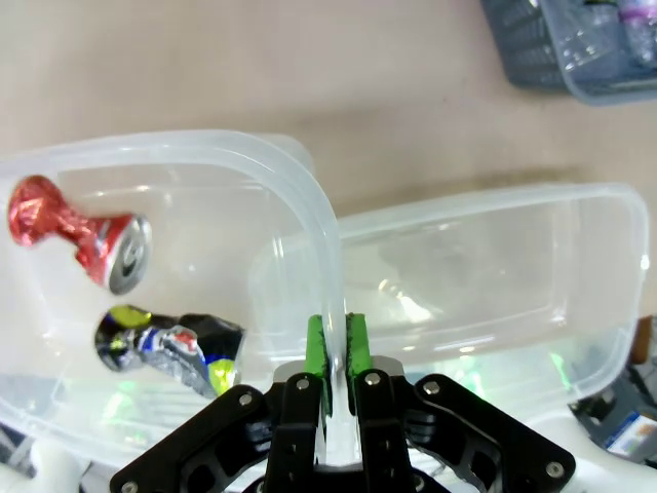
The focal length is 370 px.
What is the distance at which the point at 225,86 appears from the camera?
30.7 cm

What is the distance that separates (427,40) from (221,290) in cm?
29.9

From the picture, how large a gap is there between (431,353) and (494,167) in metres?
0.211

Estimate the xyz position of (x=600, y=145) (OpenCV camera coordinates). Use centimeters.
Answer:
(27.3, -11.0, 29.4)

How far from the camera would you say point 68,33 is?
0.285 meters

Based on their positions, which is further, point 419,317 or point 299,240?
point 419,317

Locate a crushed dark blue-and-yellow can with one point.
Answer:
(169, 344)

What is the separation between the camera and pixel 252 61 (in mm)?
297

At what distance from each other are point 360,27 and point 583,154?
245 mm

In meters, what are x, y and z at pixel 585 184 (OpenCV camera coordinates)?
(0.259, -0.071, 0.310)

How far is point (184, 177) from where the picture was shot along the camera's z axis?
12.38 inches

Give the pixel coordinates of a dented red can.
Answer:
(83, 231)

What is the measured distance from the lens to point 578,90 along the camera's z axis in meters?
0.173

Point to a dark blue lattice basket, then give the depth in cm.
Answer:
(554,52), 17.5 cm

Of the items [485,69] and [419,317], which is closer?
[485,69]

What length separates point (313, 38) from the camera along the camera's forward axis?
0.286 metres

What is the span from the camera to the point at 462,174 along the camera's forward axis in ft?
1.054

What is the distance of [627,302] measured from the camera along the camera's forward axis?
0.260 meters

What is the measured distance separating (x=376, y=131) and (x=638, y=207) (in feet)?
0.761
